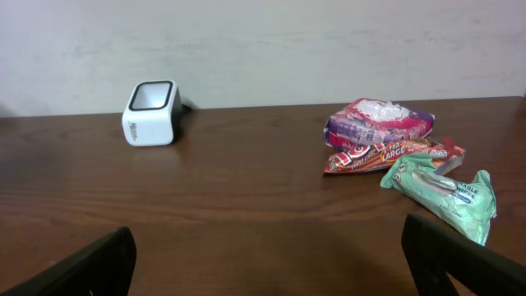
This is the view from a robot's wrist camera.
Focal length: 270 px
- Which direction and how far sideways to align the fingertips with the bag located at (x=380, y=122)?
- Right: 169 millimetres
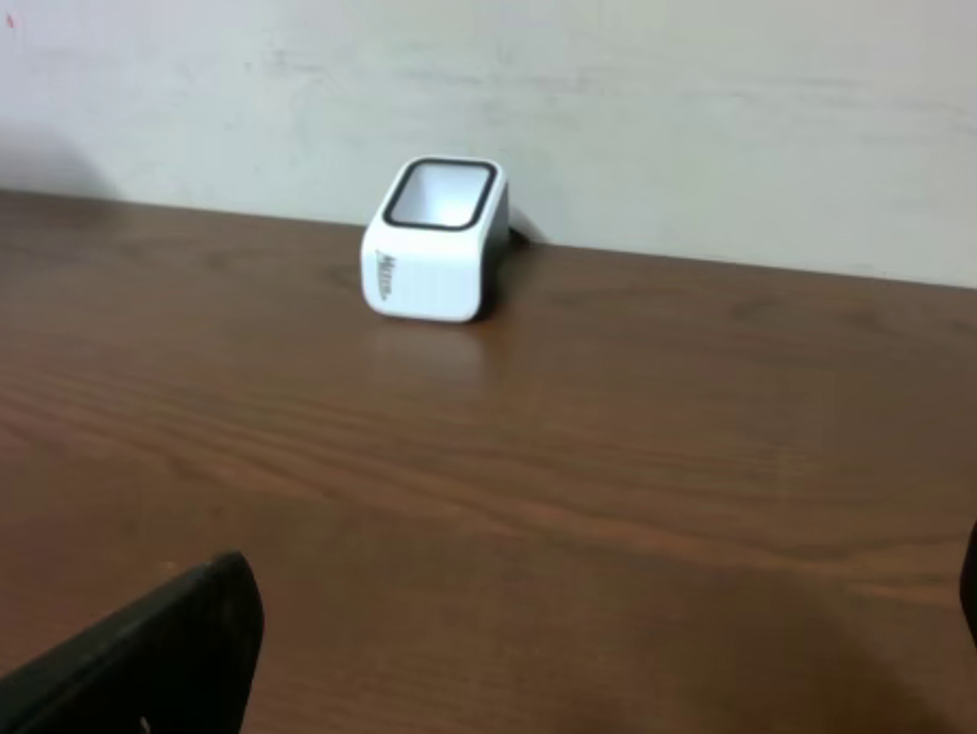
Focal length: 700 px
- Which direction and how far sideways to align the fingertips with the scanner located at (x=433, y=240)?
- Left: 111 millimetres
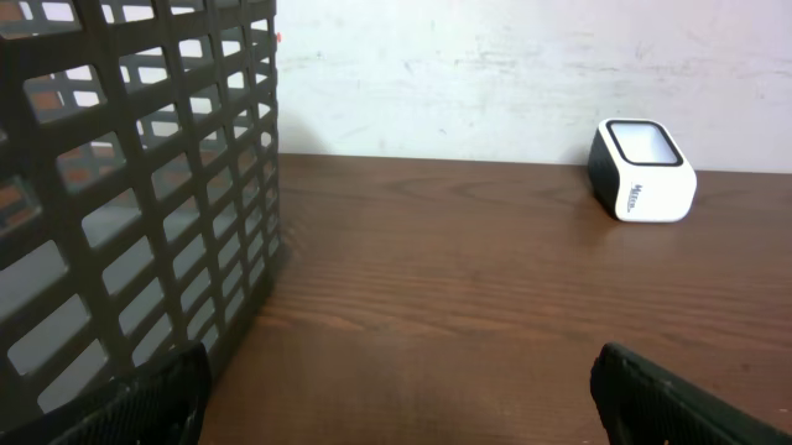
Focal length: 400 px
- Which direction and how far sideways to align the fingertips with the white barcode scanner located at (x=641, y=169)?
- Right: 265 millimetres
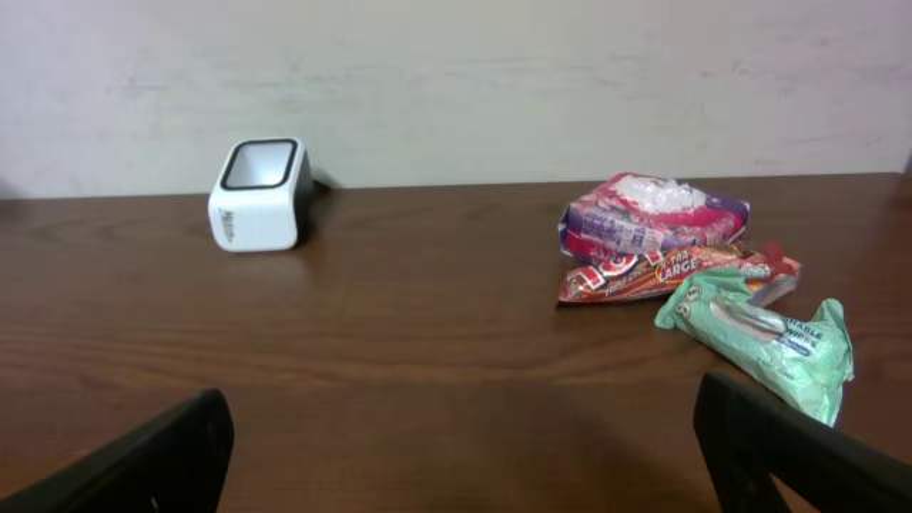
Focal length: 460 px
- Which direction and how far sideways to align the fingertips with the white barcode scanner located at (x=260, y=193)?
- Left: 194 millimetres
